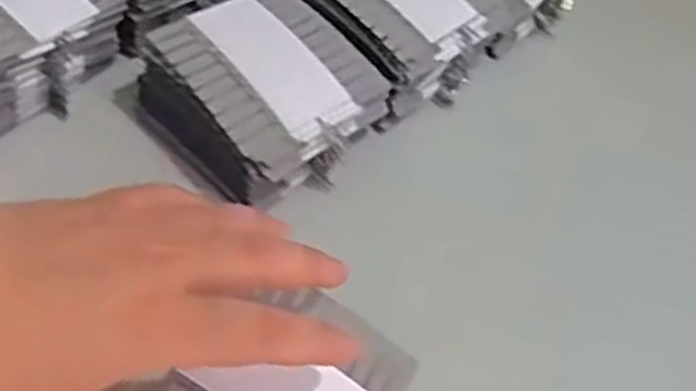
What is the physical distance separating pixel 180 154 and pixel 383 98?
0.098m

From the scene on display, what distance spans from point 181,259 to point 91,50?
0.540ft

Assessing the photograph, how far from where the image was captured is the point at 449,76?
1.433ft

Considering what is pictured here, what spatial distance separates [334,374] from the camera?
0.338 meters

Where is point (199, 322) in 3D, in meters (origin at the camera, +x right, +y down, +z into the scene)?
(-0.046, 0.039, 0.267)

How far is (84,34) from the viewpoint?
39.2 cm

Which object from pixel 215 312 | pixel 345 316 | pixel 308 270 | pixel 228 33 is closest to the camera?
pixel 215 312

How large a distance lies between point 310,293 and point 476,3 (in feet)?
0.577

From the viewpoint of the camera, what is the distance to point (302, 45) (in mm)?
391

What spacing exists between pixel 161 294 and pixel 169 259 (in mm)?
18

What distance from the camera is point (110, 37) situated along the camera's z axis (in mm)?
409

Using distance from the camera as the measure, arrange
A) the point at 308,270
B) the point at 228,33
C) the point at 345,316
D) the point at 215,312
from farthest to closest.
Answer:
the point at 228,33 → the point at 345,316 → the point at 308,270 → the point at 215,312

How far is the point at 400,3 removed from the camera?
1.385 ft

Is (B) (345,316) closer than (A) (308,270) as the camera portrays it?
No

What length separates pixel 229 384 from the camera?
0.327 meters

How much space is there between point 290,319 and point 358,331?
0.222 feet

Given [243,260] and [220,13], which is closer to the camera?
[243,260]

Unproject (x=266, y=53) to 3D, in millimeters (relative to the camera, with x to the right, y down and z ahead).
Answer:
(-37, -64, 385)

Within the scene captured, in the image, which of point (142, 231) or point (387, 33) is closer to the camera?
point (142, 231)

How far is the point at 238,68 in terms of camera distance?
380 mm

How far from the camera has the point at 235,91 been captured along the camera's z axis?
372 mm

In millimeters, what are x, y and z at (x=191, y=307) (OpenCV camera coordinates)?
(-49, 35, 270)
